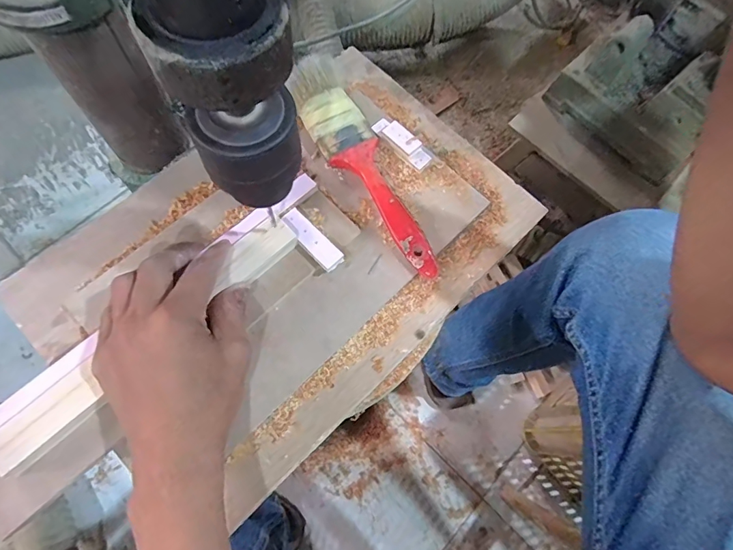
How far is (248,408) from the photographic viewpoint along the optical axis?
0.296 meters

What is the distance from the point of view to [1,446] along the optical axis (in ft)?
0.852

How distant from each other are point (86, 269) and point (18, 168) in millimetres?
752

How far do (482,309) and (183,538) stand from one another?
0.442 metres

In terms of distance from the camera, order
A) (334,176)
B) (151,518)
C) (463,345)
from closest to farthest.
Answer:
1. (151,518)
2. (334,176)
3. (463,345)

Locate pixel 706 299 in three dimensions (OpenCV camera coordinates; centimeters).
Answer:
(19.8, 1.5, 25.1)

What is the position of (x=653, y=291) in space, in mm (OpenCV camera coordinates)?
(206, 12, 309)

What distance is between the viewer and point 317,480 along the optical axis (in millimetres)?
715

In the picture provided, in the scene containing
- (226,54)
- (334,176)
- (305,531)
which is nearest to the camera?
(226,54)

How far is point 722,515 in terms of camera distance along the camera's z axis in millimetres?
300

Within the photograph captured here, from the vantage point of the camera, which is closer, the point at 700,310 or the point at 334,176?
the point at 700,310

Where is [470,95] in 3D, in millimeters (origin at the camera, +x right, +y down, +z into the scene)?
(246, -423, 1015)

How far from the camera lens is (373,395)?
322 millimetres

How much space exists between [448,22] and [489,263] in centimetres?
89.4

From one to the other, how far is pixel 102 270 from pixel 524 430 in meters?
0.699

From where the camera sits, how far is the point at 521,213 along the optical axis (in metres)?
0.372

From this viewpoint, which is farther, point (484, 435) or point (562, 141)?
point (484, 435)

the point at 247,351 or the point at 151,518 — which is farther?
the point at 247,351

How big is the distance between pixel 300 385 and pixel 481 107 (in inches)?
35.70

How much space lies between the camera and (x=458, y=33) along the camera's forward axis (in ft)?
3.411

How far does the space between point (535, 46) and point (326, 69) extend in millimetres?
925

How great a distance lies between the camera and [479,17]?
1044mm

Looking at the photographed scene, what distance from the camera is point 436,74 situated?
103.8 centimetres
